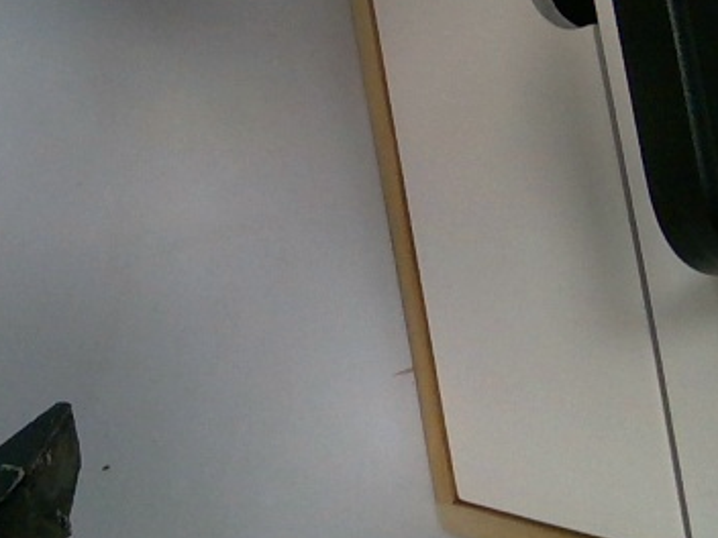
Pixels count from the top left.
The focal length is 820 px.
Compute the depth difference, the spot at pixel [282, 54] minus the spot at pixel [690, 102]. -> approx. 0.149 metres
Compute the depth difference, the spot at pixel [274, 15] minus the spot at pixel [702, 343]. -> approx. 0.104 metres
Compute the depth difference, the spot at pixel [233, 404] minus the spot at pixel [661, 267]. -> approx. 0.075 metres
How far is the spot at pixel [58, 437] from where the picture was taken? -> approx. 0.094 metres
Roughly how far is the spot at pixel [274, 15] from the spot at pixel [702, 343] in the actual scene? -> approx. 0.190 metres
How far is the spot at pixel [233, 404] from the spot at pixel [282, 54]? -> approx. 0.129 metres
